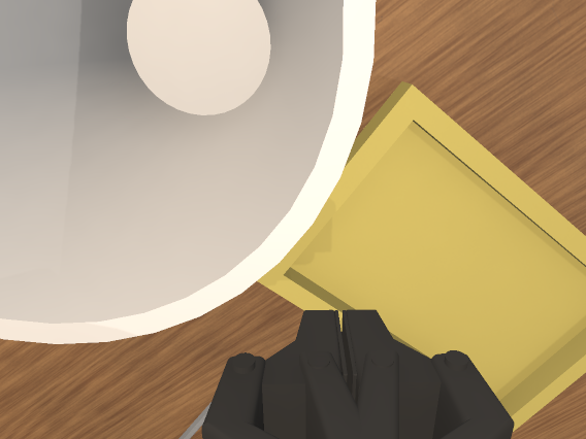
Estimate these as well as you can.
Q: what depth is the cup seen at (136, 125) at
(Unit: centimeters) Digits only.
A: 11.2
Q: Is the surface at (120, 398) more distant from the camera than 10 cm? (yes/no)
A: Yes
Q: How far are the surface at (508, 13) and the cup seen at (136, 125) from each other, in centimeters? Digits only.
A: 11.6
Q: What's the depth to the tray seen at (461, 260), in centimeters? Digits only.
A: 15.8
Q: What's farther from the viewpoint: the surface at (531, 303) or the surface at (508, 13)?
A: surface at (531, 303)
